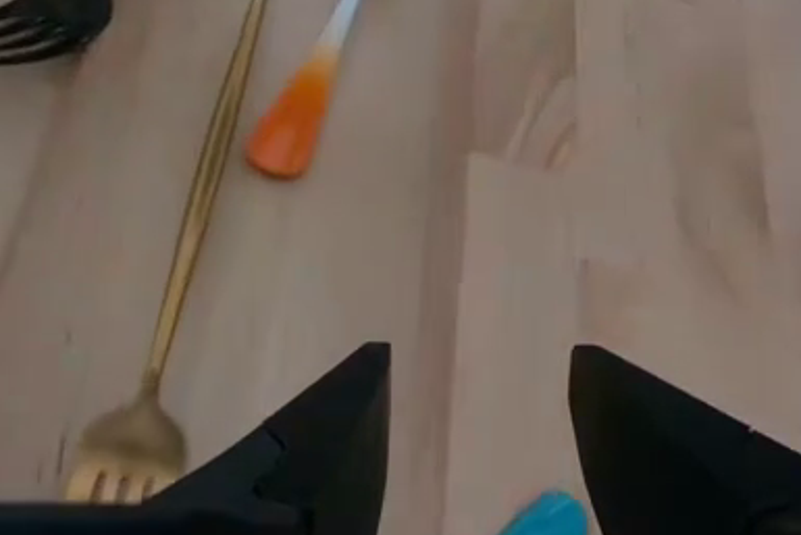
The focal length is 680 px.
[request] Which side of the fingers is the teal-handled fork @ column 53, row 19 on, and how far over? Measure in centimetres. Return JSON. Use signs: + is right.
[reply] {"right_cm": -13.4}
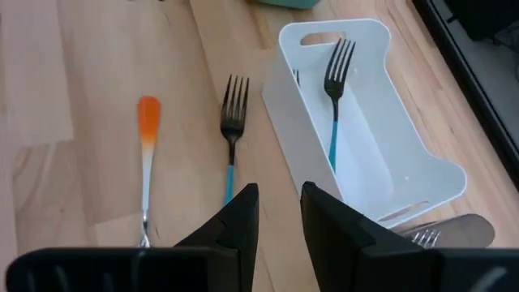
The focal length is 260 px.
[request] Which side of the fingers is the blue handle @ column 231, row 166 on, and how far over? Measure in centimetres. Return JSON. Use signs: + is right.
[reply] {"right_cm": -3.7}
